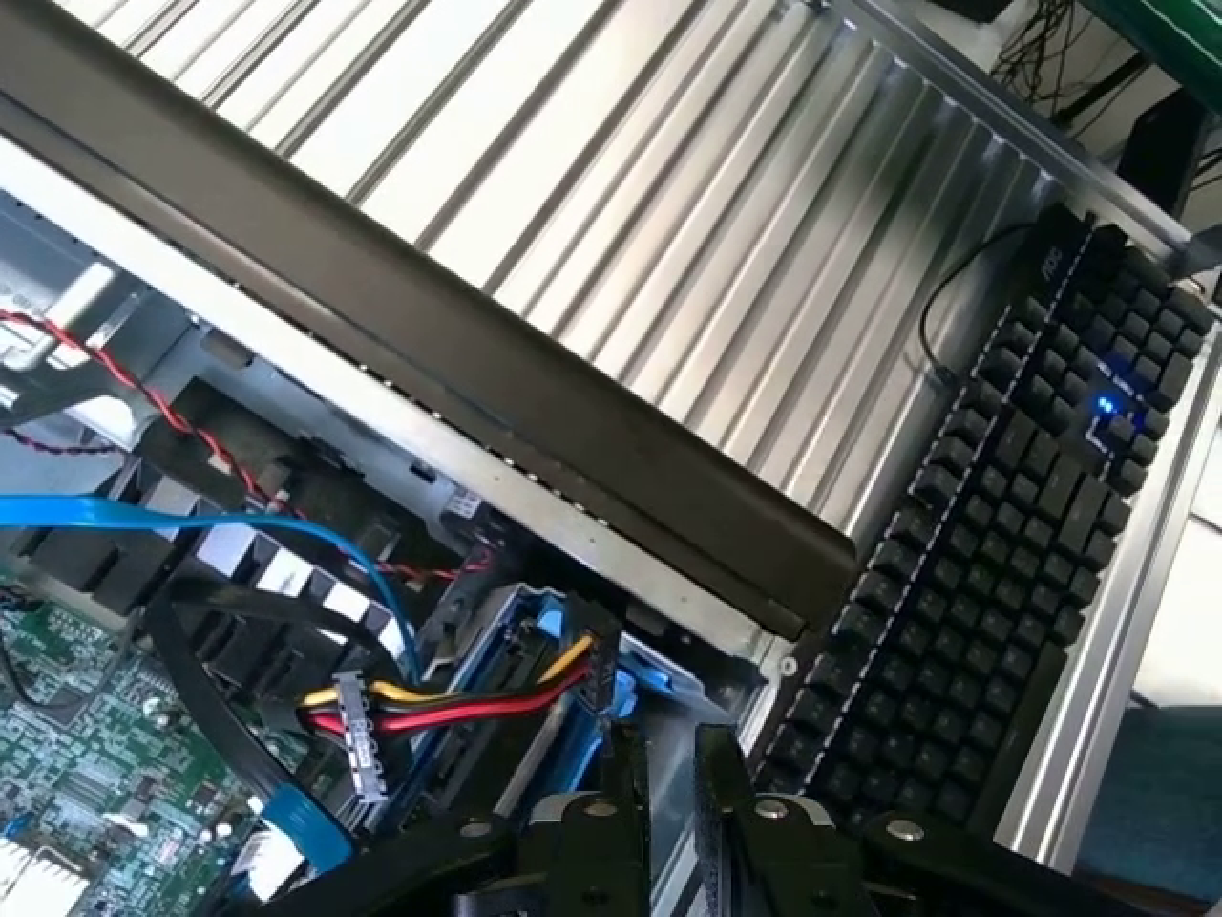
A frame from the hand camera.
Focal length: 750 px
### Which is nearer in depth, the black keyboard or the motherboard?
the motherboard

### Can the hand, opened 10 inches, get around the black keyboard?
Yes

